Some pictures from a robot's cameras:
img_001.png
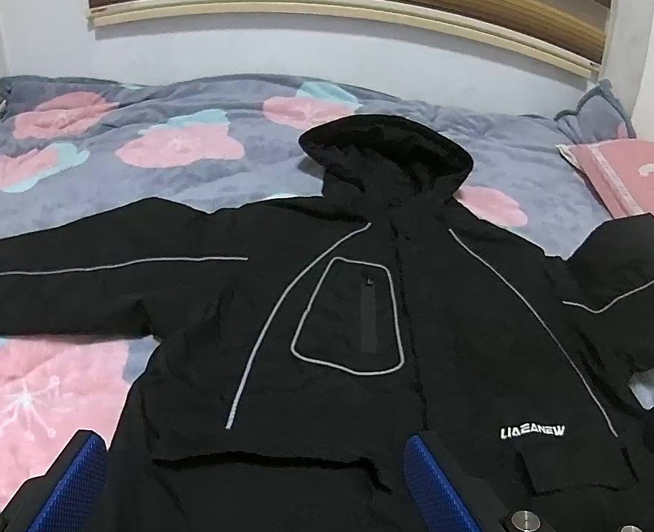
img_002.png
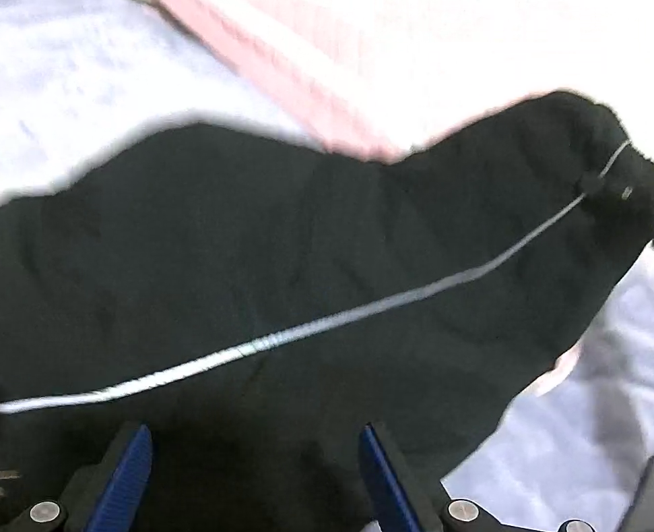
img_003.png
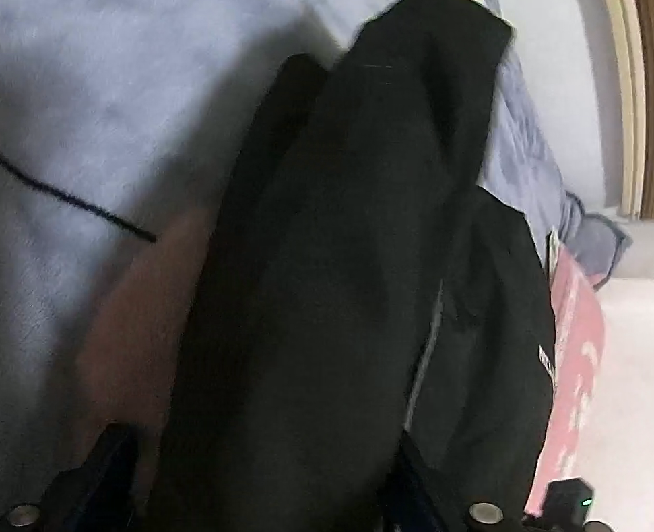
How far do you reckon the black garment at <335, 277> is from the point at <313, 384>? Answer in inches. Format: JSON {"value_in": 1.0}
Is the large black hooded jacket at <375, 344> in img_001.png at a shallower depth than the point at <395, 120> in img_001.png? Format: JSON {"value": true}
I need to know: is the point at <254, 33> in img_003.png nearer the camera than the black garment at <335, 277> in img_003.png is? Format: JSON {"value": false}
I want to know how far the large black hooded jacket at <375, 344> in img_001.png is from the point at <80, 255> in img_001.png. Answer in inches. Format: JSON {"value_in": 13.8}
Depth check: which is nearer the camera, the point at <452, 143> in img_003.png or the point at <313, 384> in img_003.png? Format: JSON {"value": "point at <313, 384> in img_003.png"}
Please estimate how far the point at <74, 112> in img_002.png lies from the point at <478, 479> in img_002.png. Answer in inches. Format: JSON {"value_in": 15.5}
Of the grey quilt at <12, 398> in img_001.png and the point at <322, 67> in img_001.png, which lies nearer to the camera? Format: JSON {"value": "grey quilt at <12, 398> in img_001.png"}
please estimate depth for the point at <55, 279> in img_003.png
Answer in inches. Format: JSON {"value_in": 3.6}
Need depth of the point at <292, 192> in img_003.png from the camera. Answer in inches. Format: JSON {"value_in": 4.3}
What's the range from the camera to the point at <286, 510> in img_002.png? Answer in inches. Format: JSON {"value_in": 5.7}
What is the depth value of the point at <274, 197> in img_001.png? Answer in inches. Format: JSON {"value_in": 24.4}
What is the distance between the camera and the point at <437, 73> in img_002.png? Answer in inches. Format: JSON {"value_in": 14.7}
